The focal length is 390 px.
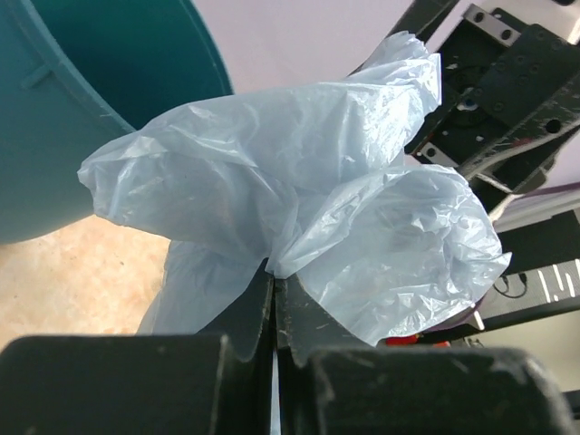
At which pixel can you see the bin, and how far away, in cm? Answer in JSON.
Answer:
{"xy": [4, 118], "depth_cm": 23.9}

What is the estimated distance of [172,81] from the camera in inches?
16.82

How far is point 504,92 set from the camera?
228mm

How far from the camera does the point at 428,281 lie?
0.477ft

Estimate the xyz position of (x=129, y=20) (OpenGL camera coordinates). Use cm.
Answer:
(-16.9, 20.7, -40.2)

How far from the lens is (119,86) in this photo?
437 mm

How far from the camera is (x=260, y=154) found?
13.2 cm

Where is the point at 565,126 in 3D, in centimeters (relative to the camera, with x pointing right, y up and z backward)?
(14.9, 4.9, -21.5)

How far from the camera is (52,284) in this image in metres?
0.446

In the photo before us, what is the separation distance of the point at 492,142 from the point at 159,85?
1.143ft

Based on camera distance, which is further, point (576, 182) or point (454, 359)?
point (576, 182)

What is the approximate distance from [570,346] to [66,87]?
17.695 ft

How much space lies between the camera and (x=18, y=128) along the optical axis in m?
0.242

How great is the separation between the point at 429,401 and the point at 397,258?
0.388ft

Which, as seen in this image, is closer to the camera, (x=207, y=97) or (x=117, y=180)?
(x=117, y=180)

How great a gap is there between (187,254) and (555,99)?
0.208 metres

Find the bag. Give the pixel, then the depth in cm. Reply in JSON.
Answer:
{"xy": [312, 208], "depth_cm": 13.2}

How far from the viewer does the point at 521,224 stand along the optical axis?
81.7 centimetres

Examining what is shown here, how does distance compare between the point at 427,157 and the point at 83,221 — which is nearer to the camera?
the point at 427,157
